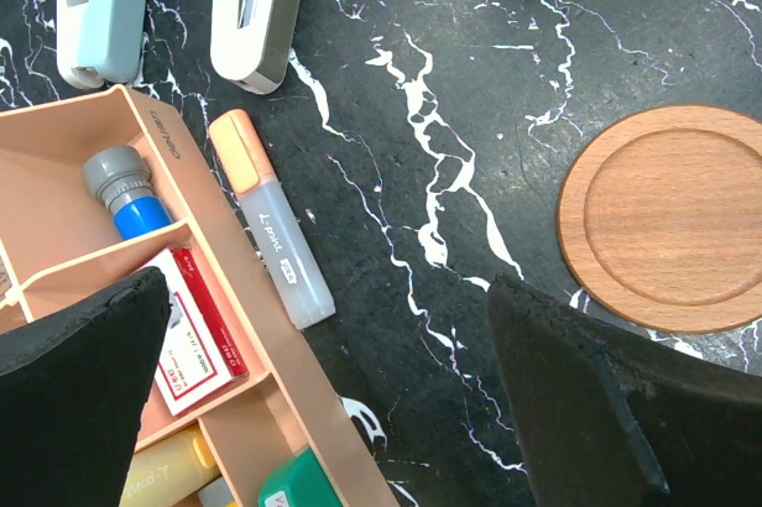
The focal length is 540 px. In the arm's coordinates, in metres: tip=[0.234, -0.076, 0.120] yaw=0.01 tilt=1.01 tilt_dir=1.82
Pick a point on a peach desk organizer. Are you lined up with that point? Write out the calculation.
Peach desk organizer: pixel (10, 161)
Going straight down, the gripper lands at: (409, 273)
Gap right in the picture ≈ -0.181 m
Gap up in the picture ≈ 0.053 m
Picture right, in the arm's axes = (cos(yaw), sin(yaw)) = (cos(0.01), sin(0.01)) = (1.000, 0.010)
Picture up, in the arm's axes = (-sin(yaw), cos(yaw)) = (-0.010, 1.000)
Move = gap right × picture right + gap up × picture up = -0.181 × (1.000, 0.010) + 0.053 × (-0.010, 1.000) = (-0.182, 0.051) m
Target = tip + move = (0.234, -0.076) + (-0.182, 0.051) = (0.052, -0.025) m
Length of the move = √((-0.182)² + 0.051²) = 0.189 m
Lined up (within 0.02 m)? 0.189 ≥ 0.02, so no
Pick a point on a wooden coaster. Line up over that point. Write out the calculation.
Wooden coaster: pixel (692, 219)
Going straight down, the gripper lands at: (409, 273)
Gap right in the picture ≈ 0.114 m
Gap up in the picture ≈ 0.022 m
Picture right, in the arm's axes = (cos(yaw), sin(yaw)) = (cos(0.01), sin(0.01)) = (1.000, 0.010)
Picture up, in the arm's axes = (-sin(yaw), cos(yaw)) = (-0.010, 1.000)
Move = gap right × picture right + gap up × picture up = 0.114 × (1.000, 0.010) + 0.022 × (-0.010, 1.000) = (0.114, 0.023) m
Target = tip + move = (0.234, -0.076) + (0.114, 0.023) = (0.348, -0.053) m
Length of the move = √(0.114² + 0.023²) = 0.116 m
Lined up before moving (within 0.02 m)? 0.116 ≥ 0.02, so no
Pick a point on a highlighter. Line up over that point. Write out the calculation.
Highlighter: pixel (283, 247)
Going straight down, the gripper lands at: (409, 273)
Gap right in the picture ≈ -0.059 m
Gap up in the picture ≈ 0.012 m
Picture right, in the arm's axes = (cos(yaw), sin(yaw)) = (cos(0.01), sin(0.01)) = (1.000, 0.010)
Picture up, in the arm's axes = (-sin(yaw), cos(yaw)) = (-0.010, 1.000)
Move = gap right × picture right + gap up × picture up = -0.059 × (1.000, 0.010) + 0.012 × (-0.010, 1.000) = (-0.059, 0.011) m
Target = tip + move = (0.234, -0.076) + (-0.059, 0.011) = (0.175, -0.065) m
Length of the move = √((-0.059)² + 0.011²) = 0.060 m
Lined up before moving (within 0.02 m)? 0.060 ≥ 0.02, so no
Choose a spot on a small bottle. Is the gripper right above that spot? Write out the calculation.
Small bottle: pixel (115, 172)
Going straight down, the gripper lands at: (409, 273)
Gap right in the picture ≈ -0.150 m
Gap up in the picture ≈ 0.052 m
Picture right, in the arm's axes = (cos(yaw), sin(yaw)) = (cos(0.01), sin(0.01)) = (1.000, 0.010)
Picture up, in the arm's axes = (-sin(yaw), cos(yaw)) = (-0.010, 1.000)
Move = gap right × picture right + gap up × picture up = -0.150 × (1.000, 0.010) + 0.052 × (-0.010, 1.000) = (-0.151, 0.050) m
Target = tip + move = (0.234, -0.076) + (-0.151, 0.050) = (0.083, -0.026) m
Length of the move = √((-0.151)² + 0.050²) = 0.159 m
Lined up (within 0.02 m)? 0.159 ≥ 0.02, so no
